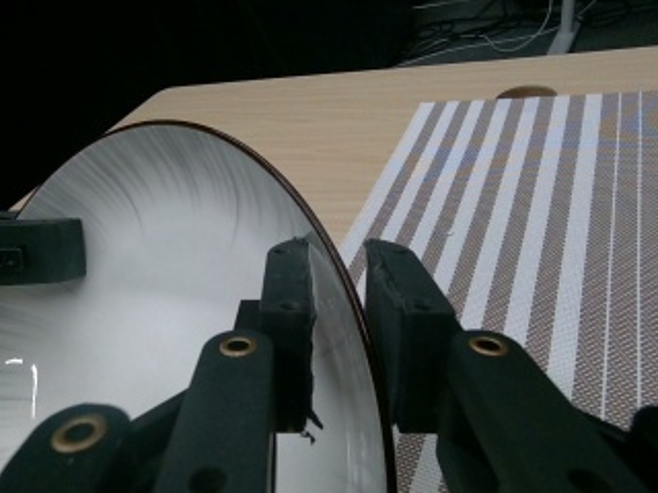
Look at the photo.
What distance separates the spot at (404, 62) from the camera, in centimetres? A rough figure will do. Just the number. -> 193
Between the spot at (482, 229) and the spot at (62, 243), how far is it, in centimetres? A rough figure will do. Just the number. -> 25
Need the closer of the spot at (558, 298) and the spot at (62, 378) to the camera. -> spot at (62, 378)
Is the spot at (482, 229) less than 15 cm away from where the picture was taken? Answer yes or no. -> No.
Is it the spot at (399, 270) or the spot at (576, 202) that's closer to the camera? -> spot at (399, 270)
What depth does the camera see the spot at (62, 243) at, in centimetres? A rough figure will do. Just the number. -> 16
